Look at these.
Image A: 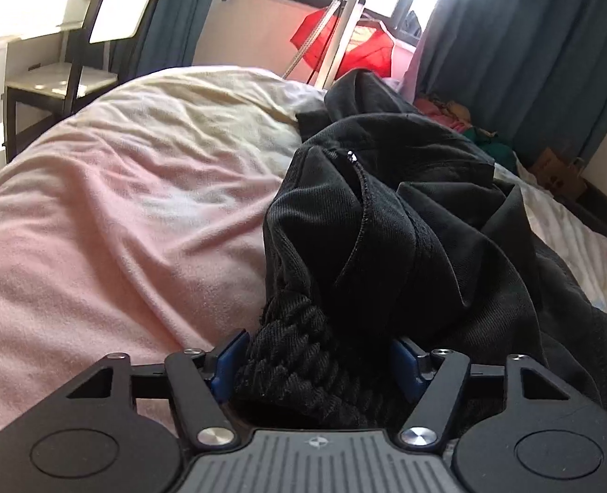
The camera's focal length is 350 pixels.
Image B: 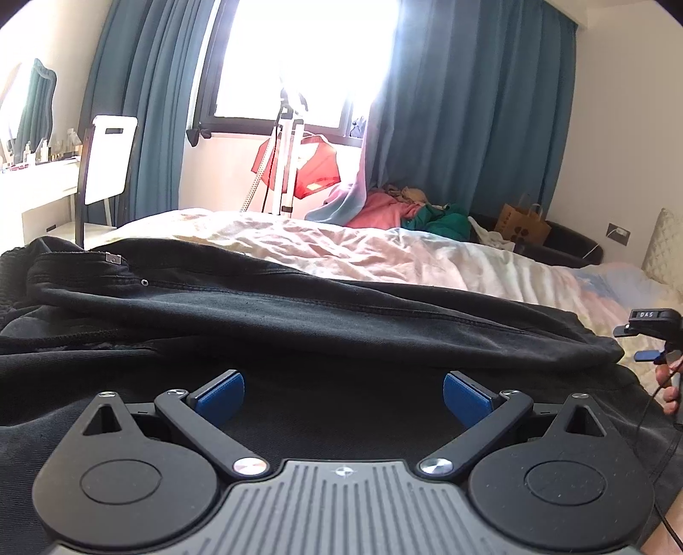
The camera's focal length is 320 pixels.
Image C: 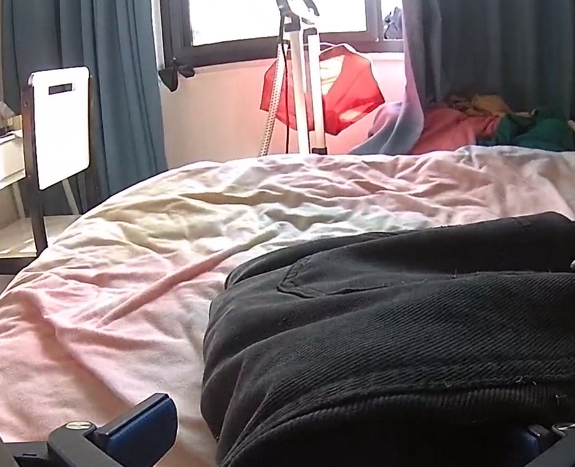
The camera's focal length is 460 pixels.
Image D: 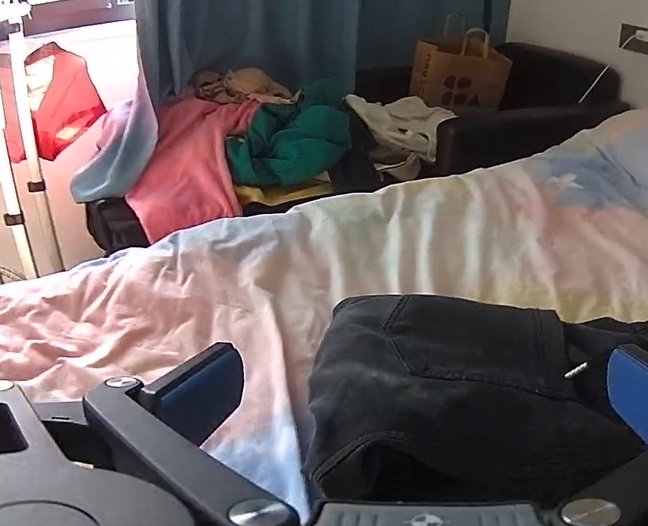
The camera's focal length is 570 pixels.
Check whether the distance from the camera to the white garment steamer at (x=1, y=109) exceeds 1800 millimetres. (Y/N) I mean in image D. N
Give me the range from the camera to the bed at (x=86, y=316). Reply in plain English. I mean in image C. Along the camera's viewing axis, the bed at (x=86, y=316) is 352 millimetres out.
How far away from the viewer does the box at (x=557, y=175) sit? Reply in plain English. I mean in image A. The box at (x=557, y=175) has a depth from the camera of 1468 millimetres.
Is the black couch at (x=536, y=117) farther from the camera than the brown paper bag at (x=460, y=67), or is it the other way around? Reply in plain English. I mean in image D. Comparing the brown paper bag at (x=460, y=67) and the black couch at (x=536, y=117), the more distant object is the brown paper bag.
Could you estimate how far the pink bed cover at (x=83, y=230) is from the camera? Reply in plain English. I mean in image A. The camera is separated from the pink bed cover at (x=83, y=230) by 175 millimetres.
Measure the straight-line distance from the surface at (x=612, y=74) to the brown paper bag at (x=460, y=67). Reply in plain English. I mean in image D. The Euclidean distance from the surface at (x=612, y=74) to the brown paper bag at (x=460, y=67) measures 500 millimetres.
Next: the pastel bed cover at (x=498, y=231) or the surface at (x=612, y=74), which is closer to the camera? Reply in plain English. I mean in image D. Of the pastel bed cover at (x=498, y=231) and the surface at (x=612, y=74), the one in front from the camera's view is the pastel bed cover at (x=498, y=231).
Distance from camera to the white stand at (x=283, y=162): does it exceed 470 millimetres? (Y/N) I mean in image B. Y
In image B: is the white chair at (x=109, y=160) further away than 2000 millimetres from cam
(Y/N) N
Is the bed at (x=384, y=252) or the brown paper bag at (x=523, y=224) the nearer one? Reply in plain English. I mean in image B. The bed at (x=384, y=252) and the brown paper bag at (x=523, y=224) differ in depth, and the closer of them is the bed.
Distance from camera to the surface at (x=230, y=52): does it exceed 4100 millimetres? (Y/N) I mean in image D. N
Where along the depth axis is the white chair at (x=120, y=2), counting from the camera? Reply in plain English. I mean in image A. The distance between the lens and the white chair at (x=120, y=2) is 823 millimetres.
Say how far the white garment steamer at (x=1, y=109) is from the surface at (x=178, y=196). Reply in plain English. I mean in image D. Going straight from the white garment steamer at (x=1, y=109) to the surface at (x=178, y=196) covers 489 millimetres.
